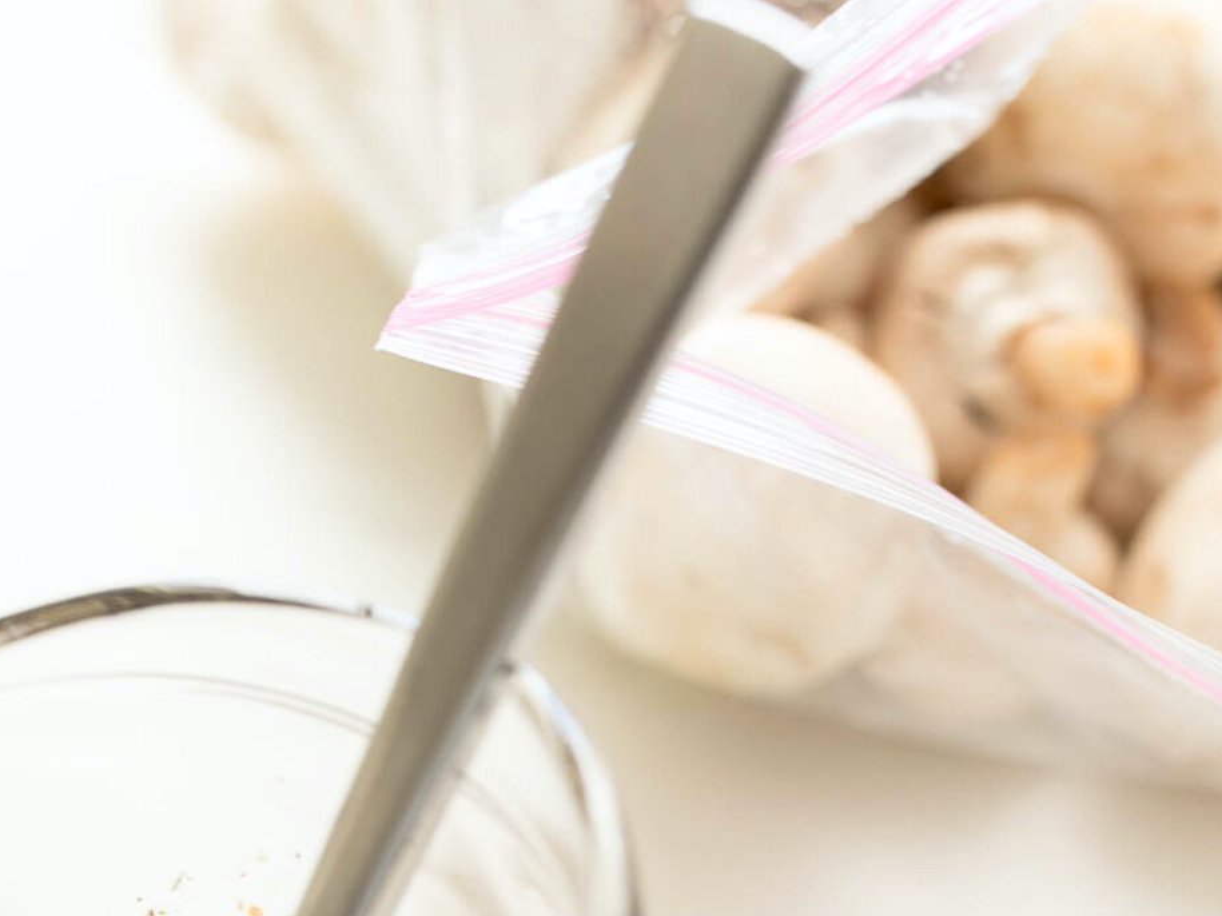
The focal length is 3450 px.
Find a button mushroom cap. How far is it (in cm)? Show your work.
Pixel: (756, 526)
Edges: (679, 670), (852, 349)
Size in the image = sqrt((852 - 679)^2 + (670 - 349)^2) = 365 px
True size: about 4.7 cm
Depth = focal length * true size / size in the image = 3450 * 4.7 / 365 = 44.4 cm
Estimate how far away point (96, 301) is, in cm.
52.8
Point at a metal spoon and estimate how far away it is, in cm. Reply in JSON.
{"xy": [446, 692], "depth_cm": 30.6}
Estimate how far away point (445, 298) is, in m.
0.405
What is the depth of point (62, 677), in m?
0.363
